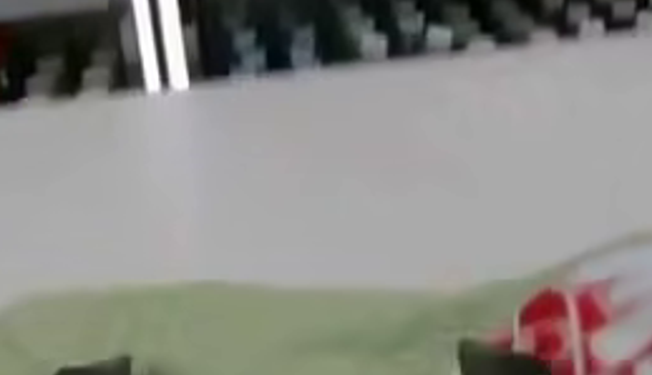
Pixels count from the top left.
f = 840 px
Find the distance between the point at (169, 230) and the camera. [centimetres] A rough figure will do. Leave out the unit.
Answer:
33
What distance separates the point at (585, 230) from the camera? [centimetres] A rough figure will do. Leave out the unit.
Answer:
32
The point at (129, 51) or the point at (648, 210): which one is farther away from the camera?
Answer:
point at (129, 51)
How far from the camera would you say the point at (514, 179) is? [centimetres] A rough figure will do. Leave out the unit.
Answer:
35
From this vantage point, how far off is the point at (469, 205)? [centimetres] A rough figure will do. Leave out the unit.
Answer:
34
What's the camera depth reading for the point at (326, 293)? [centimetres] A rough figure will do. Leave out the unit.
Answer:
28
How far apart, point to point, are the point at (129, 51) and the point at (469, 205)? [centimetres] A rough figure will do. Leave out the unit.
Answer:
59
